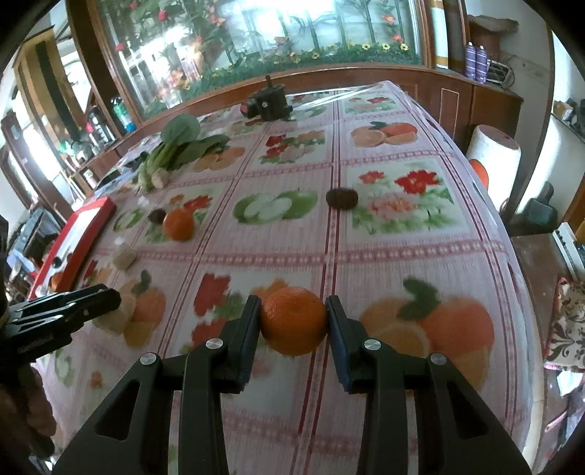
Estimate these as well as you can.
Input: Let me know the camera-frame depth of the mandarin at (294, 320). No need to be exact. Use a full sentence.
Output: By my estimate, the mandarin at (294, 320) is 0.10 metres from the camera.
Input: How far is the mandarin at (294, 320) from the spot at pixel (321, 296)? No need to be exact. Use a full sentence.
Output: The Euclidean distance from the mandarin at (294, 320) to the spot at pixel (321, 296) measures 0.05 metres.
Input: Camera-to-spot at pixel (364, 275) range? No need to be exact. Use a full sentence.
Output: From the lens, the spot at pixel (364, 275) is about 0.14 metres away.
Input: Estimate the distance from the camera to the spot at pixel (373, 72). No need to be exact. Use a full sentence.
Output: Looking through the camera, the spot at pixel (373, 72) is about 0.82 metres away.
